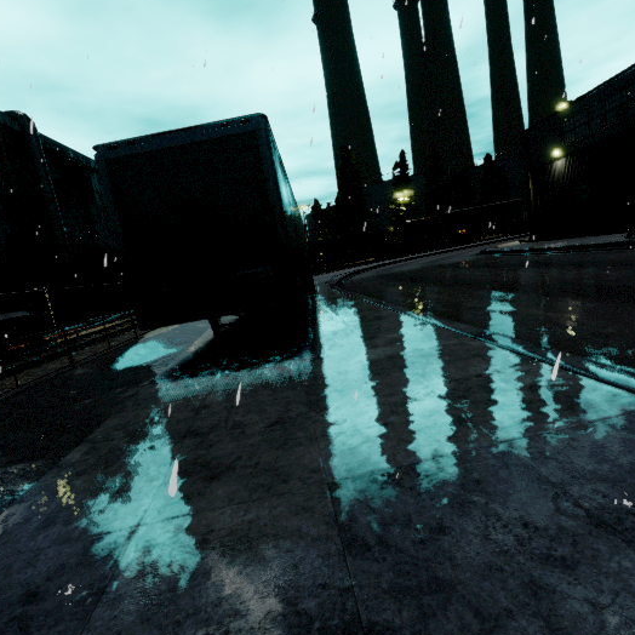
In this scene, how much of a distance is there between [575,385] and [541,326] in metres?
3.48

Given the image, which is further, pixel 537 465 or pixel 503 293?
pixel 503 293

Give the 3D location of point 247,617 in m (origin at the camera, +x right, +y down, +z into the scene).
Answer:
(-0.30, 1.31, 1.68)

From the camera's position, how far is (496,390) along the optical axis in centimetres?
358

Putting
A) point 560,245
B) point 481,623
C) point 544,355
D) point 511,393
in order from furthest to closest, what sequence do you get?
point 560,245 > point 544,355 > point 511,393 > point 481,623

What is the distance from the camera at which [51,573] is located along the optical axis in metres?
2.19

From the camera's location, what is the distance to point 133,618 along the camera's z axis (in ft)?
5.84

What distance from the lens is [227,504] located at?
2.55 metres

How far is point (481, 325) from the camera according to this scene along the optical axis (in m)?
7.34

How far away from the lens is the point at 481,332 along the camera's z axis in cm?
566

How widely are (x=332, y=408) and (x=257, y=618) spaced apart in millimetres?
2275

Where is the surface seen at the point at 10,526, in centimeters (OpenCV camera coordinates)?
(-221, 151, 277)

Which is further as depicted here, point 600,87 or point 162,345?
point 600,87

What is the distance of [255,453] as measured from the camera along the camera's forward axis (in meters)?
3.21

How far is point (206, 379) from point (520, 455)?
15.0 feet

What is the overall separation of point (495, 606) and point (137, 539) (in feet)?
6.55

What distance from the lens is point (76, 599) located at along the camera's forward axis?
1.96m

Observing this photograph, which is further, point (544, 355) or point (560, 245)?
point (560, 245)

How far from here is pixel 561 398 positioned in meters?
3.20

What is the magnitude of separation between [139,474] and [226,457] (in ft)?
2.38

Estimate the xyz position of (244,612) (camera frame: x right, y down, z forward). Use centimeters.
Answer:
(-32, 131, 171)

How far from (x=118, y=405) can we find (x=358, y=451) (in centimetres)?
589

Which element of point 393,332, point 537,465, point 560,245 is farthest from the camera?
point 560,245
